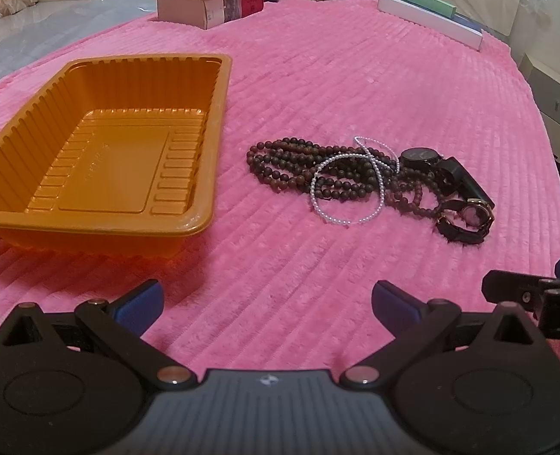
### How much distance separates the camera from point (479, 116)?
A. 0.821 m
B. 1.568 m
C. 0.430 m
C

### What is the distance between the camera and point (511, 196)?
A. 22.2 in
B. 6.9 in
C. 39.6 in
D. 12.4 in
D

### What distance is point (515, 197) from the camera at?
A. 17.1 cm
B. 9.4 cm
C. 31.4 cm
C

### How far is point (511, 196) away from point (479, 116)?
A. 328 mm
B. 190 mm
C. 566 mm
B

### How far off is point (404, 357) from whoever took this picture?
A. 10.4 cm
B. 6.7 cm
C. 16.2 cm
B

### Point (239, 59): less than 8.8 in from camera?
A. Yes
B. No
B

